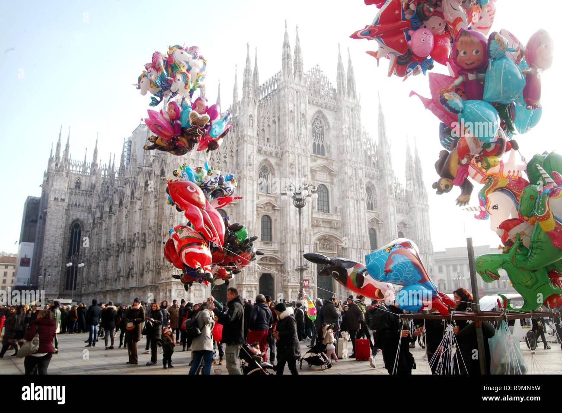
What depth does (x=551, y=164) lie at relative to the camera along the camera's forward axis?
16.7 ft

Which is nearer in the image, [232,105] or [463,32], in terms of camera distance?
[463,32]

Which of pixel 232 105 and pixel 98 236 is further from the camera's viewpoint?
pixel 98 236

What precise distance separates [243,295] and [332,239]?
9.20m

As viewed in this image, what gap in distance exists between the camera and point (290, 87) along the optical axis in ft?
97.2

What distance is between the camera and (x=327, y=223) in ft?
99.5

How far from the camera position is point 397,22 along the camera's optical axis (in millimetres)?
4988

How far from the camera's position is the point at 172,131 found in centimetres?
928

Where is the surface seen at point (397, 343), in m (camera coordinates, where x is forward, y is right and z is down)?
(5.60, 1.65, 1.94)

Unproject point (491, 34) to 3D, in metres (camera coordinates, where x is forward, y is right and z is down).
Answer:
(4.88, 2.61, -2.13)

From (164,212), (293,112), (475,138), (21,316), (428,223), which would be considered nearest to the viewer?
(475,138)

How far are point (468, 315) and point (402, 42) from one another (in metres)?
3.41

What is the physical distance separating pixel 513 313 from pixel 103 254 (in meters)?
35.6

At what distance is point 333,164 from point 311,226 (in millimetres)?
6419

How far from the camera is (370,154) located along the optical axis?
34.4 meters

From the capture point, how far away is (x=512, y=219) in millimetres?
5012

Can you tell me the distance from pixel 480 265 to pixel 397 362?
1734 millimetres

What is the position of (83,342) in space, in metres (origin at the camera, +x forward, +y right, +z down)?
(14.44, -7.23, 4.98)

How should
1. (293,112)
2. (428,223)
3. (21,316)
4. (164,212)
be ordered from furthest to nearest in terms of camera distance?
(428,223) → (293,112) → (164,212) → (21,316)

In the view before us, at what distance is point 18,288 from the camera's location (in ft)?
139

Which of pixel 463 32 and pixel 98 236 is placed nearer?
pixel 463 32

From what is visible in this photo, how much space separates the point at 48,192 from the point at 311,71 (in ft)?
104

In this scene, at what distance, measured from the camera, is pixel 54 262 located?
3941 centimetres
